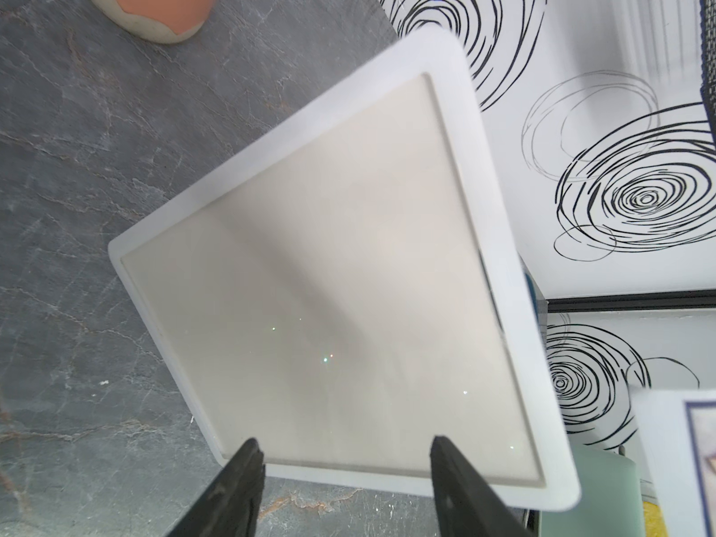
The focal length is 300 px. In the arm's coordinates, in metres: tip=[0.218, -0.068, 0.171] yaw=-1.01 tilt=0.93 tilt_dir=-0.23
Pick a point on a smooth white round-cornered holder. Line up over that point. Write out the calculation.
Smooth white round-cornered holder: at (323, 280)
Going straight down, the gripper lands at: (200, 377)
Offset right in the picture ~ 0.014 m
Offset up in the picture ~ 0.050 m
Picture right, in the arm's axes = (cos(yaw), sin(yaw)) = (cos(-1.01), sin(-1.01)) = (0.532, -0.847)
Picture up, in the arm's axes = (-sin(yaw), cos(yaw)) = (0.847, 0.532)
Move = offset right * picture right + offset up * picture up = 0.014 * (0.532, -0.847) + 0.050 * (0.847, 0.532) = (0.050, 0.015) m
Target = tip + move = (0.218, -0.068) + (0.050, 0.015) = (0.268, -0.053) m
Length of the move = sqrt(0.050**2 + 0.015**2) = 0.052 m
Lined up before moving (within 0.02 m)? 0.052 >= 0.02, so no
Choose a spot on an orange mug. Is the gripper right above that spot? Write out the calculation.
Orange mug: at (162, 21)
Going straight down, the gripper lands at: (200, 377)
Offset right in the picture ~ -0.035 m
Offset up in the picture ~ 0.221 m
Picture right, in the arm's axes = (cos(yaw), sin(yaw)) = (cos(-1.01), sin(-1.01)) = (0.532, -0.847)
Picture up, in the arm's axes = (-sin(yaw), cos(yaw)) = (0.847, 0.532)
Move = offset right * picture right + offset up * picture up = -0.035 * (0.532, -0.847) + 0.221 * (0.847, 0.532) = (0.169, 0.147) m
Target = tip + move = (0.218, -0.068) + (0.169, 0.147) = (0.387, 0.079) m
Length of the move = sqrt(0.169**2 + 0.147**2) = 0.224 m
Lined up (within 0.02 m)? 0.224 >= 0.02, so no
